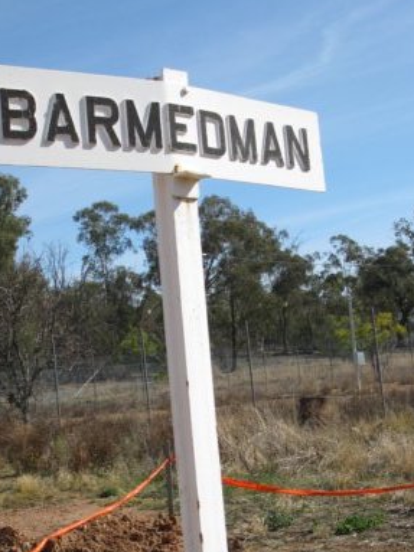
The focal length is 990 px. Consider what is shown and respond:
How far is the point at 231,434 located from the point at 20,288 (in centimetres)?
1316

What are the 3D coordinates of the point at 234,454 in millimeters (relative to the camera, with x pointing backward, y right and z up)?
(-14828, 415, -2693)

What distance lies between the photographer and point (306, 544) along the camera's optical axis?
9.36 m

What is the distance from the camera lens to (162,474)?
14.8 m

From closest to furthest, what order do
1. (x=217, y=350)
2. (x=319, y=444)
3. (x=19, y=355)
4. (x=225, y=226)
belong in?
(x=319, y=444)
(x=19, y=355)
(x=217, y=350)
(x=225, y=226)

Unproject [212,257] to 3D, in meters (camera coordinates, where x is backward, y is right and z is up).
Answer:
(-58.59, 0.33, 1.09)

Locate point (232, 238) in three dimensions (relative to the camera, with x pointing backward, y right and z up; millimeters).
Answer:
(-59141, 1531, 2200)

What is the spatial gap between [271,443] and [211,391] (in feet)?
35.7

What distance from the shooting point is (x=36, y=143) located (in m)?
3.94

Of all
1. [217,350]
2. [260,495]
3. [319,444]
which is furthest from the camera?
[217,350]

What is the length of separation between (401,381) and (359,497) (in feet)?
70.0

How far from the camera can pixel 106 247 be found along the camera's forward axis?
2582 inches

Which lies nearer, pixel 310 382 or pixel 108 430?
pixel 108 430

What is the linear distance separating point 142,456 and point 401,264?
182 ft

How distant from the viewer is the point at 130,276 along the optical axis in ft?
208

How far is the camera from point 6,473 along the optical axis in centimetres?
1776

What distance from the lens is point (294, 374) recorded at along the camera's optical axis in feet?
128

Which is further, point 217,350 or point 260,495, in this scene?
point 217,350

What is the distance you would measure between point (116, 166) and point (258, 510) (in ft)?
25.8

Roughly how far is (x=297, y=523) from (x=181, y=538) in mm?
2487

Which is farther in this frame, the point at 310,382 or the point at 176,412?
the point at 310,382

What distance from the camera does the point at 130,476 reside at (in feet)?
50.9

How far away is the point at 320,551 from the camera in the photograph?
8978mm
